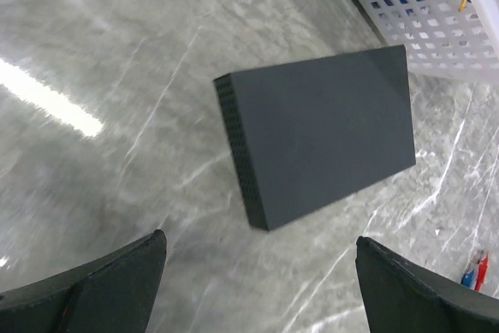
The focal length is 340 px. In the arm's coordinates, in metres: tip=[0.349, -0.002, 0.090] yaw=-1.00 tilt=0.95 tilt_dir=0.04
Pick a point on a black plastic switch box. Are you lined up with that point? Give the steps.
Black plastic switch box: at (318, 127)
Going straight down, the gripper lands at: (194, 219)
Offset right in the picture ≈ 0.077 m
Offset up in the picture ≈ 0.059 m
Picture right, in the arm's axes = (cos(yaw), sin(yaw)) = (cos(-1.00), sin(-1.00)) = (0.540, -0.841)
Picture up, in the arm's axes = (-sin(yaw), cos(yaw)) = (0.841, 0.540)
Move = offset right × picture right + offset up × picture up = 0.077 × (0.540, -0.841) + 0.059 × (0.841, 0.540) = (0.091, -0.033) m
Goal = tip + move = (0.349, -0.002) + (0.091, -0.033) = (0.440, -0.035) m
Length of the move = √(0.091² + (-0.033)²) = 0.097 m
Lined up (within 0.02 m)? 0.097 ≥ 0.02, so no
